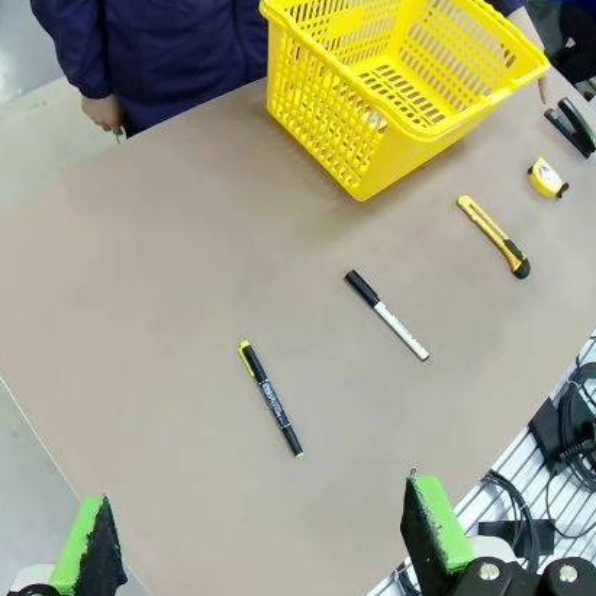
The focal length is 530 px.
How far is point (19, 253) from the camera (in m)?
0.564
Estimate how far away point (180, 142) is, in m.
0.640
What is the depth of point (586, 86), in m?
2.316
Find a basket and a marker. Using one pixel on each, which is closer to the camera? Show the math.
Basket: pixel (386, 71), depth ≈ 74.1 cm
Marker: pixel (353, 277), depth ≈ 60.2 cm
Depths: 60.2 < 74.1
Answer: marker
